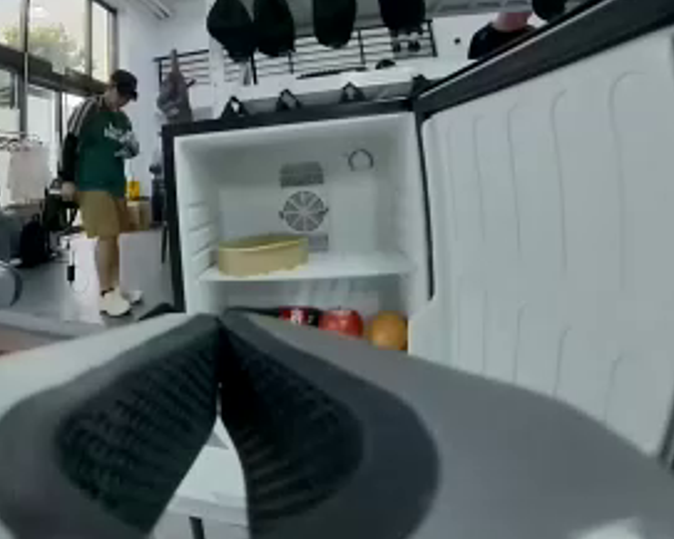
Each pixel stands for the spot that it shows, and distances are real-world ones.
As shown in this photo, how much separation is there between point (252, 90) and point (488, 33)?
58.55 inches

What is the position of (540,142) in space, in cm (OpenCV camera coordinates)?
(17.1, -9.0, 29.6)

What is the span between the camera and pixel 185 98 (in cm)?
129.5

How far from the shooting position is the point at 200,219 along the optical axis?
63.5 cm

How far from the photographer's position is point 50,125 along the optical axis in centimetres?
361.3

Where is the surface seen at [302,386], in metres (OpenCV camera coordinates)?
(-0.007, 0.027, 0.092)

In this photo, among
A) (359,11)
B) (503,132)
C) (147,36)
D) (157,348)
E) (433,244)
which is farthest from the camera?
(147,36)

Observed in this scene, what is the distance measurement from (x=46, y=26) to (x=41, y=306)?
359.0 cm

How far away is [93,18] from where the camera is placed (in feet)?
12.505

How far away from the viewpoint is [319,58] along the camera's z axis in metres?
1.209

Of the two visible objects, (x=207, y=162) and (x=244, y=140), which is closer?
(x=244, y=140)

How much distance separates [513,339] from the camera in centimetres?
39.3

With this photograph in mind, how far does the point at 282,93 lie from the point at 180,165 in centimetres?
68.9

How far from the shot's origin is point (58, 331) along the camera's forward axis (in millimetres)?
2398

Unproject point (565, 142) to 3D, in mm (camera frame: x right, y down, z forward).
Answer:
(177, -81, 270)

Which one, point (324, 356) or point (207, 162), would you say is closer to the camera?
point (324, 356)

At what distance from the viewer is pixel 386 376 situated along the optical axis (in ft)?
0.290

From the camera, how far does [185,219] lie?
570 millimetres

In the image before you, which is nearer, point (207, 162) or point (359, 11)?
point (207, 162)

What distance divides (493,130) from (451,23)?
5.895 feet

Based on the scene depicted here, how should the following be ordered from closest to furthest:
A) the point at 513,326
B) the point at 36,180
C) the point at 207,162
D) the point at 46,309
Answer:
1. the point at 513,326
2. the point at 207,162
3. the point at 46,309
4. the point at 36,180

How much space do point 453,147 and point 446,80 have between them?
0.078 metres

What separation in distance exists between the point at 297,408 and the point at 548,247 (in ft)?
0.970
